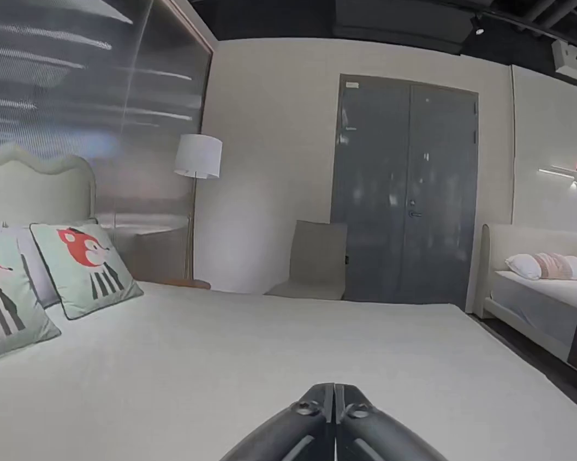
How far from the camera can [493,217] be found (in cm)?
268.9

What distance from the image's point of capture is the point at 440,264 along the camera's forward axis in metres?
2.805

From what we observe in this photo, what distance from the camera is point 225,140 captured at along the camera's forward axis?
303.7cm

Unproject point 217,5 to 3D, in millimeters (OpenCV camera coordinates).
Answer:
(-951, -2663, 3061)

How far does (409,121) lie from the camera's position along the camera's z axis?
2.792 meters

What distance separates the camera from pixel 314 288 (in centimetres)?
195.0

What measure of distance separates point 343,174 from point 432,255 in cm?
118.5

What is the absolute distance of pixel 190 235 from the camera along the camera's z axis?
9.994 feet

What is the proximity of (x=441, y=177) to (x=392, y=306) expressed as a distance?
200.3cm

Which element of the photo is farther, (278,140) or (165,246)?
(278,140)

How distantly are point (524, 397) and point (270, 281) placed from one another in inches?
102.32

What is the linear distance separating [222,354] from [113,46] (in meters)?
2.011

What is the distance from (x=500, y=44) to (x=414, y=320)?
3490 mm

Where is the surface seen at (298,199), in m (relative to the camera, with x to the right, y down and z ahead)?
(0.095, -0.296, 2.955)

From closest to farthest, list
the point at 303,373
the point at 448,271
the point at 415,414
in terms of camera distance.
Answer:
the point at 415,414 → the point at 303,373 → the point at 448,271

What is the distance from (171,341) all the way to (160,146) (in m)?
2.026

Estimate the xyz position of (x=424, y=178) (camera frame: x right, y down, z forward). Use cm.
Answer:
(130.3, -52.9, 279.3)

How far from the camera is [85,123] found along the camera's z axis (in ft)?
5.068

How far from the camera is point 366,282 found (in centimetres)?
291.0

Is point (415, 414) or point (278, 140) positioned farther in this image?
point (278, 140)

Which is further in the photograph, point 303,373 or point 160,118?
point 160,118

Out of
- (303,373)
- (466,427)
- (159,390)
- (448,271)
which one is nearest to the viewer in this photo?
(466,427)

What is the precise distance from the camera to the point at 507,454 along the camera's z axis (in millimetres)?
338
